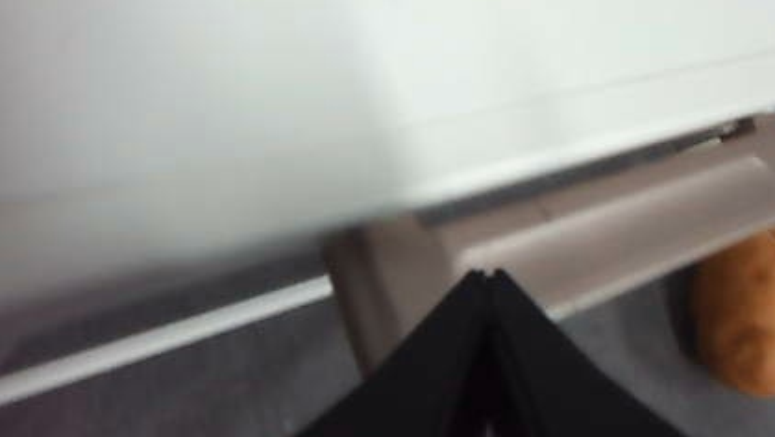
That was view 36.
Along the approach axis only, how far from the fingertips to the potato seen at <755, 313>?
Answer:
242mm
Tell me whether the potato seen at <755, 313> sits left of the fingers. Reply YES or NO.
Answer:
NO
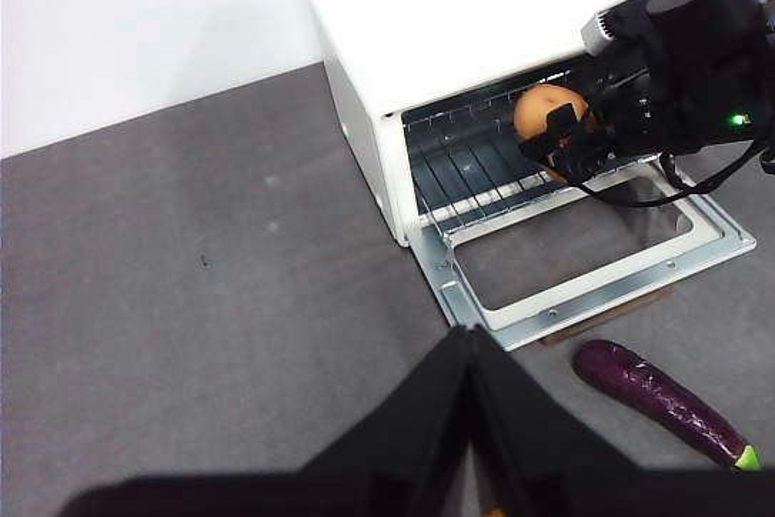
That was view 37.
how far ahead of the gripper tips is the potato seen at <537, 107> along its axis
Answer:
430mm
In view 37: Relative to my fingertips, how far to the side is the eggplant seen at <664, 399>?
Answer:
156mm right
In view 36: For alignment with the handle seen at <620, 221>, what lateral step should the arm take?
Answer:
27mm right
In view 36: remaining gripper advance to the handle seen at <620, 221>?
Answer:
52mm
